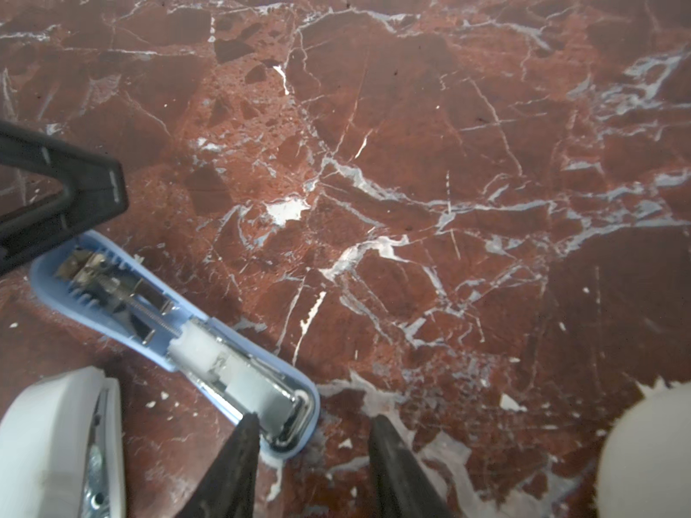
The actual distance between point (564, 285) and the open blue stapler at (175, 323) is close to 6.2 inches.
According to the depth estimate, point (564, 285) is 5.2 inches from the camera.
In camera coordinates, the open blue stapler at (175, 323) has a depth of 4.2 inches.
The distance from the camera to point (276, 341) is 4.8 inches.
